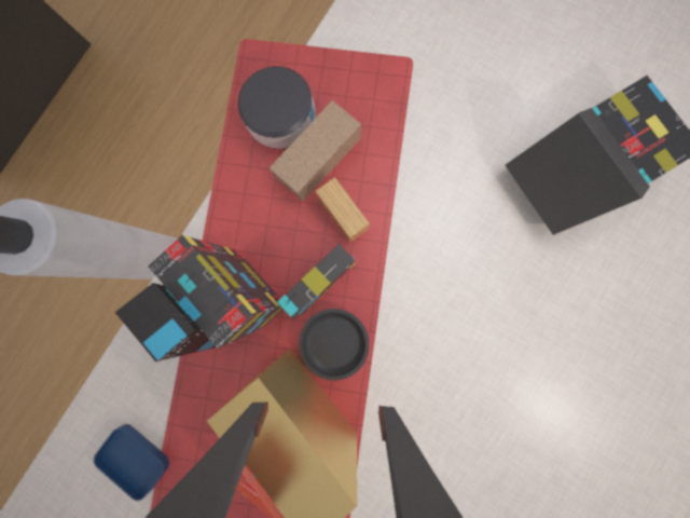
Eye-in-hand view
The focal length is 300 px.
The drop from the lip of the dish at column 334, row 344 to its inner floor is 0.01 meters.
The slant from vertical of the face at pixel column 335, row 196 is 90 deg.
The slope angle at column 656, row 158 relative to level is 0 deg.
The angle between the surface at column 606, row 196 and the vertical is 33 deg.
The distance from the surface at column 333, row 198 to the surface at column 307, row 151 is 0.06 meters.
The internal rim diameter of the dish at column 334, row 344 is 0.07 meters.
